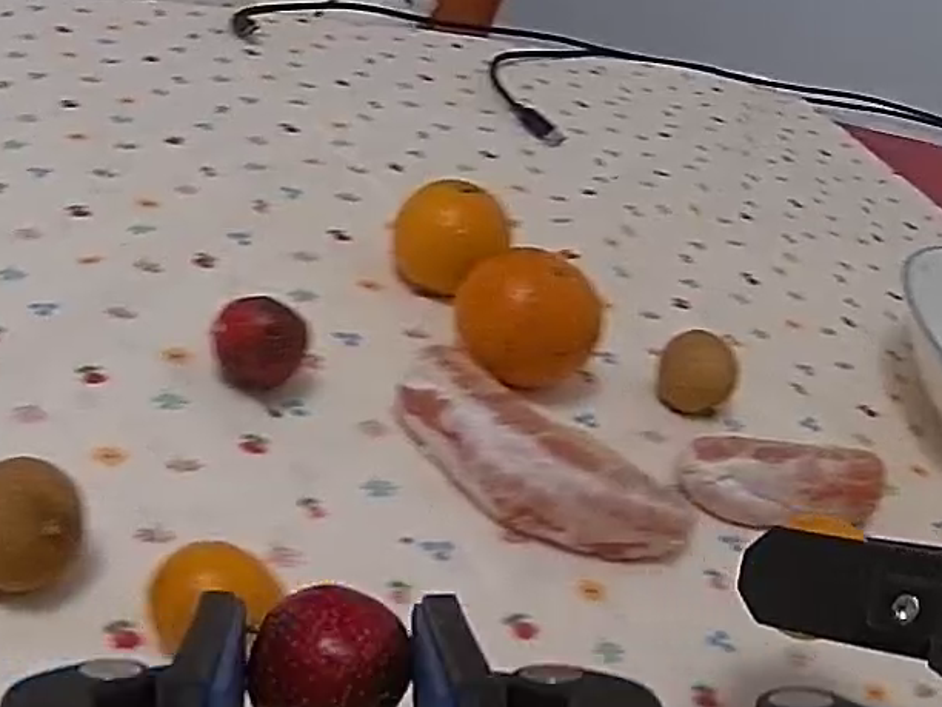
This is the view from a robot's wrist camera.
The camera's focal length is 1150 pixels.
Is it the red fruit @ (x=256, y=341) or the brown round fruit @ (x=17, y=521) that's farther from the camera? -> The red fruit lies farther out.
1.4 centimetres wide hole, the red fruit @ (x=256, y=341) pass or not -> no
